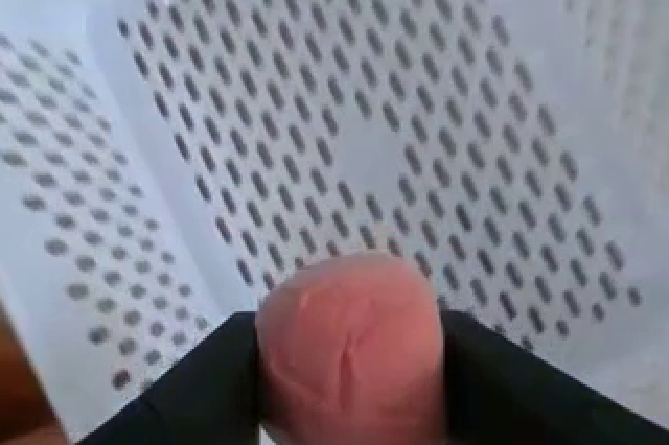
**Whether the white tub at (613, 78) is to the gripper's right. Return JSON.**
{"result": true}

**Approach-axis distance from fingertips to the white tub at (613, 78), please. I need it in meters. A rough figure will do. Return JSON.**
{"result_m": 0.09}

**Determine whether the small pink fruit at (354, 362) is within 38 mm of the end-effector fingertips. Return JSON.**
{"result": true}

